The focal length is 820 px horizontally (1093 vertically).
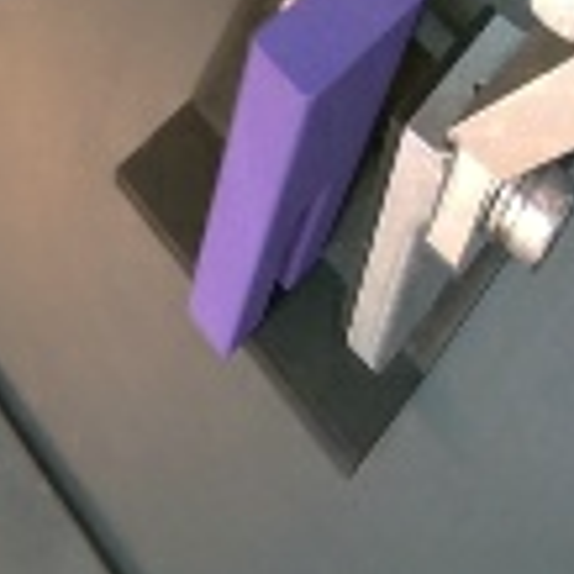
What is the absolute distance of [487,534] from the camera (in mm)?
306

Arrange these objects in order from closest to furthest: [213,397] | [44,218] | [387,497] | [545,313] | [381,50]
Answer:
[381,50] → [545,313] → [387,497] → [213,397] → [44,218]

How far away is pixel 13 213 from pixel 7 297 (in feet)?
0.10

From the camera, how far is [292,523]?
0.33 metres

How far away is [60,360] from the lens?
1.210 feet

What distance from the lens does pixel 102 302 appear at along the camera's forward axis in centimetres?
35.7

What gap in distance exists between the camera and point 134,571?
14.38 inches

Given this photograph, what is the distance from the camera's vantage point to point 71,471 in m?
0.37

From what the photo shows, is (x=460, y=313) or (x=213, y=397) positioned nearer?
(x=460, y=313)

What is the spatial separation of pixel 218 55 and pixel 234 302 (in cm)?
9.0

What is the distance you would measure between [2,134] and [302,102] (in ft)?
0.71

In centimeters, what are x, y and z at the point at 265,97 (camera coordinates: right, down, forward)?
(-0.6, -3.6, 20.8)

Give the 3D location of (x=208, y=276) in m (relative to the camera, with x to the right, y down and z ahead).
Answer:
(-0.026, -0.003, 0.263)

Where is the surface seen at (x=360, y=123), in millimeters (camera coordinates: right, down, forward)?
(21, -36, 247)

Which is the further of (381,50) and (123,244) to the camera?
(123,244)

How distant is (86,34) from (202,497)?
6.18 inches

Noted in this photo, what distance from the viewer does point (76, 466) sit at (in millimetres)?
371

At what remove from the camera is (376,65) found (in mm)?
228

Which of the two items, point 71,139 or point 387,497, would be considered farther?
point 71,139

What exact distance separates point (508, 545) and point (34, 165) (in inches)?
8.95

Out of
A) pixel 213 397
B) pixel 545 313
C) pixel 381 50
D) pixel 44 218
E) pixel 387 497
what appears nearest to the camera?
pixel 381 50

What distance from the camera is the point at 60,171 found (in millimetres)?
358

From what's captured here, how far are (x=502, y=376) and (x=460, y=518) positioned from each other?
4.2 cm
